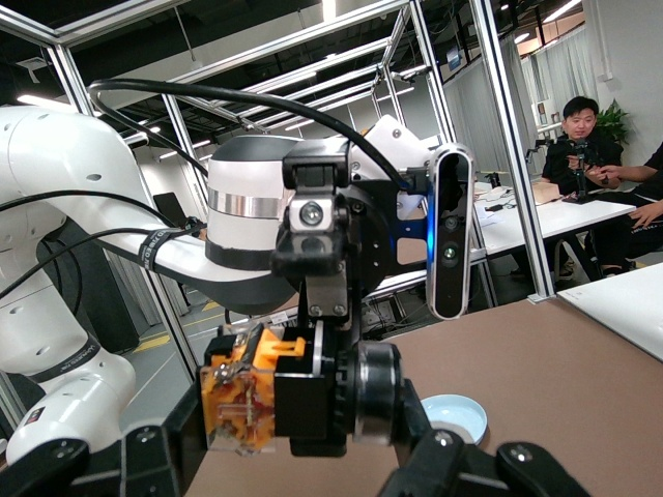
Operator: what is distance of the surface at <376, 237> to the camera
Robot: 214 millimetres
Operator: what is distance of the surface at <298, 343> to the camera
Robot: 136 millimetres
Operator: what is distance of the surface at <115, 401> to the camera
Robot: 608 millimetres
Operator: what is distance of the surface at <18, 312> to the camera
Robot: 535 millimetres
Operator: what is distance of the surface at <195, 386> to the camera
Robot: 142 millimetres
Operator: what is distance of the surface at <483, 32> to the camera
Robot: 1066 millimetres
